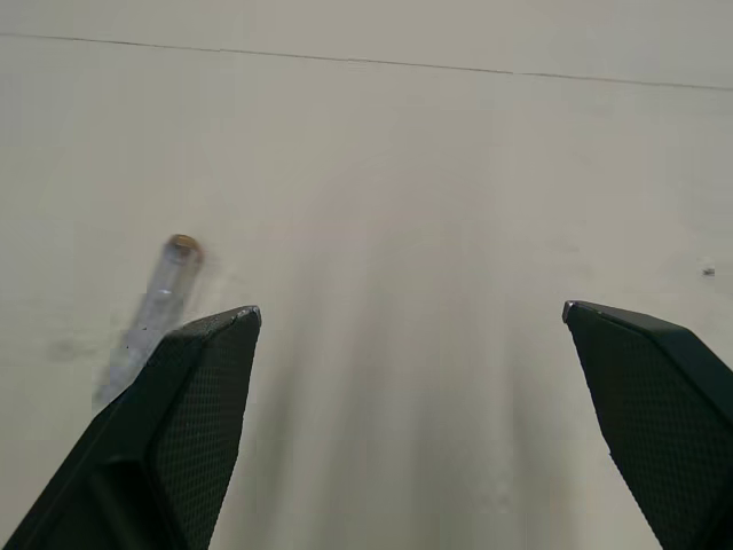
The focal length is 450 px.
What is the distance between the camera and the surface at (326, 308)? approx. 16.4 cm
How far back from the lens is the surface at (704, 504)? approx. 6.1 cm
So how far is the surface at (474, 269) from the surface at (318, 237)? approx. 6.2 cm
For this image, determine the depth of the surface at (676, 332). approx. 7.3 cm
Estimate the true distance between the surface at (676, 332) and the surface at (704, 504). approx. 2.5 cm
